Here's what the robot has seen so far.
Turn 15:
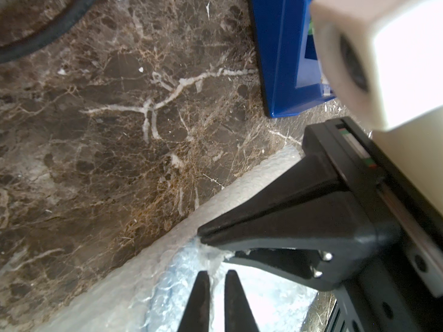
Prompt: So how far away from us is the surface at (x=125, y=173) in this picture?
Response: It's about 16 centimeters away.

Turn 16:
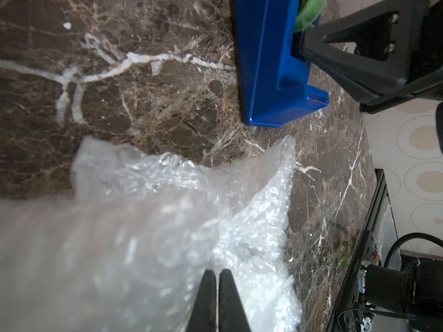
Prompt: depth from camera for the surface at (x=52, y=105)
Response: Around 11 centimeters.

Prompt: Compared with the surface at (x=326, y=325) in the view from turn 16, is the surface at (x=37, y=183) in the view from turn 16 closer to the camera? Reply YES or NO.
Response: YES

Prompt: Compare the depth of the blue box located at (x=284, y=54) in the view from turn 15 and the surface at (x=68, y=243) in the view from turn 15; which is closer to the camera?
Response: The surface at (x=68, y=243) in the view from turn 15 is in front.

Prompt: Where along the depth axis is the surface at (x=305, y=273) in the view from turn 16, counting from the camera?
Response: It's about 27 centimeters away.

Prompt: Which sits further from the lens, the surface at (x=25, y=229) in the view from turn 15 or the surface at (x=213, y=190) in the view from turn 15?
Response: Looks like the surface at (x=213, y=190) in the view from turn 15.

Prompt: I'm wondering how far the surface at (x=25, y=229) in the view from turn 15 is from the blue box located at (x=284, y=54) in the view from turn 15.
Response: Close to 26 centimeters.

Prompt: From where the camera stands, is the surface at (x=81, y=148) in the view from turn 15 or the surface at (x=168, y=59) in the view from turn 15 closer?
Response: The surface at (x=81, y=148) in the view from turn 15 is nearer.

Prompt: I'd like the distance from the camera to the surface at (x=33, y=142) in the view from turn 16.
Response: Close to 10 centimeters.

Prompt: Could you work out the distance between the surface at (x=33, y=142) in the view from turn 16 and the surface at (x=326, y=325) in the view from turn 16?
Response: I'd say 40 centimeters.

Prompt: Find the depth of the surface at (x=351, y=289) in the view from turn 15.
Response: The depth is 11 centimeters.

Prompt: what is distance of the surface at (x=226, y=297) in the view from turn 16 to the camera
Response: Maybe 8 centimeters.

